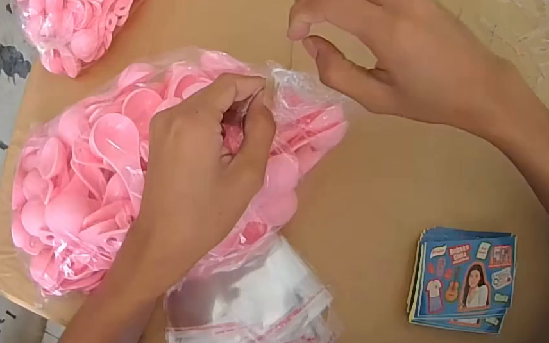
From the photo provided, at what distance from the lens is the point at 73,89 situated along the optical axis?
420 mm

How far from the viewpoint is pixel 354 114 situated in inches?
12.52

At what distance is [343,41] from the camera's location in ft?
0.75

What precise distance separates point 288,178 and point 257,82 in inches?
3.44

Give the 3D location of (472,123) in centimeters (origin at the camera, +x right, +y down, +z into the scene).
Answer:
(11.9, -2.2, 21.2)

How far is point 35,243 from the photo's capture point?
315 millimetres

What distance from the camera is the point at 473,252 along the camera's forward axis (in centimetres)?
29.9

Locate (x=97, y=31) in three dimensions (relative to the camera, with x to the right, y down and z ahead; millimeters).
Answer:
(-195, -157, 389)

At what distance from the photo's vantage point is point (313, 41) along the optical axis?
0.22 meters

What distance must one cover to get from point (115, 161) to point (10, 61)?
898 millimetres

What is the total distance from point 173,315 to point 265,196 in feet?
0.46

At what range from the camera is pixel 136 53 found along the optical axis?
0.42 m

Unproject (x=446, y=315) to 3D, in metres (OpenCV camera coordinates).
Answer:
(0.149, 0.121, 0.292)

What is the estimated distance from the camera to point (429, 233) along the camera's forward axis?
0.32 metres

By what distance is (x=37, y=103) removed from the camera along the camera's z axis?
1.390 feet
